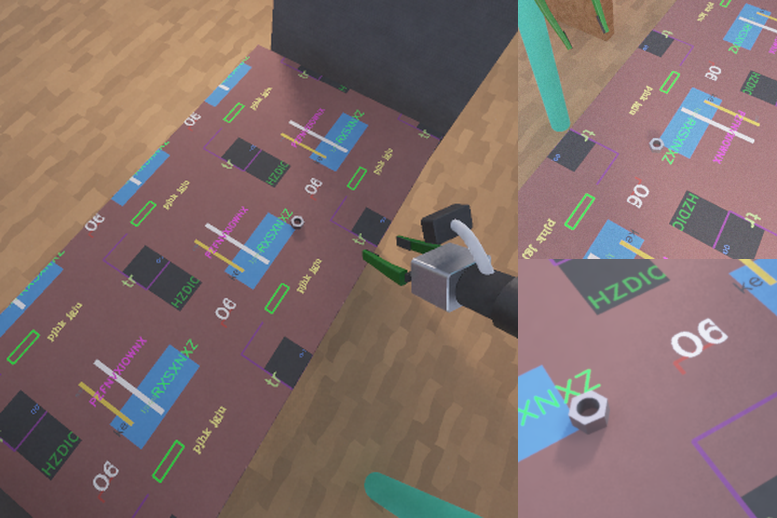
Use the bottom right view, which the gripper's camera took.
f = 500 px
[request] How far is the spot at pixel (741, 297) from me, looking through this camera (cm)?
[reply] 42.3
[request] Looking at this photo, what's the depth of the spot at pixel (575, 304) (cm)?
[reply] 43.7
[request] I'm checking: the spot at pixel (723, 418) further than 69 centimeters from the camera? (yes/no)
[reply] No.
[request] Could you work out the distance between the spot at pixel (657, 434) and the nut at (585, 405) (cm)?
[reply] 5.7
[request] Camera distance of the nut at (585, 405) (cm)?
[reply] 36.2
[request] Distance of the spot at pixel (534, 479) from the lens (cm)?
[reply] 33.5
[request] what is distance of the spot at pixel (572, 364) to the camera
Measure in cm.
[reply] 39.5
